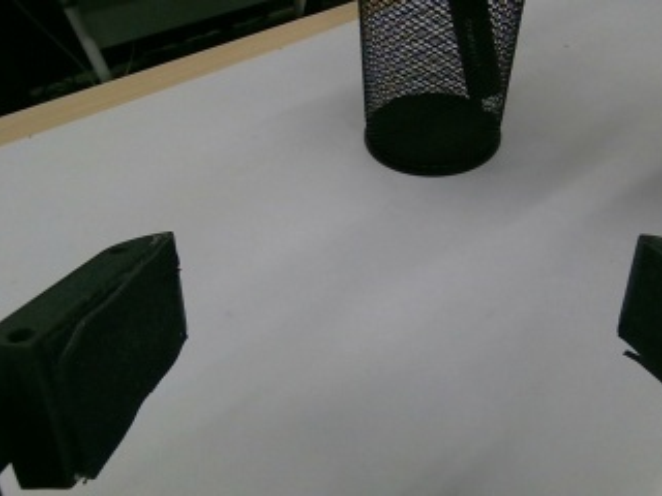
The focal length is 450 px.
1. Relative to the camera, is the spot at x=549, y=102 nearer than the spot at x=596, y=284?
No
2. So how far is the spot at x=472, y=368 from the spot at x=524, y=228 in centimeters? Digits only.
8.3
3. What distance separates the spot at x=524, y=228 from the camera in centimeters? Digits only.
21.4
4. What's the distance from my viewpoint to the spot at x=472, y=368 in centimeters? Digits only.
16.8
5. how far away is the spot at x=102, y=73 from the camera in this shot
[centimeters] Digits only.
147.4
